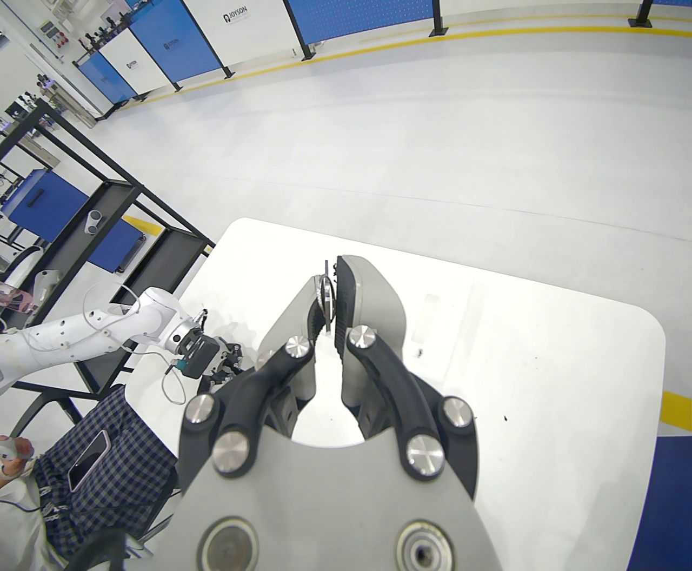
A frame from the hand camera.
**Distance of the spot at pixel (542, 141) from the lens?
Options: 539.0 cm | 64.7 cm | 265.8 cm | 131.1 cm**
131.1 cm

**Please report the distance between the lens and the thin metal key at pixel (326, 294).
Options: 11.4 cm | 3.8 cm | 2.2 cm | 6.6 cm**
11.4 cm

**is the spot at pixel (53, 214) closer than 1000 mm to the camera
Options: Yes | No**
No

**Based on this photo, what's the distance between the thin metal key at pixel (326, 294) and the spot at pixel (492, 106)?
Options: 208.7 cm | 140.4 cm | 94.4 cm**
208.7 cm

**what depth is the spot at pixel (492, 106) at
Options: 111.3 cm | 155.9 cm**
155.9 cm

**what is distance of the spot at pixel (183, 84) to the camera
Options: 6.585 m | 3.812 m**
3.812 m

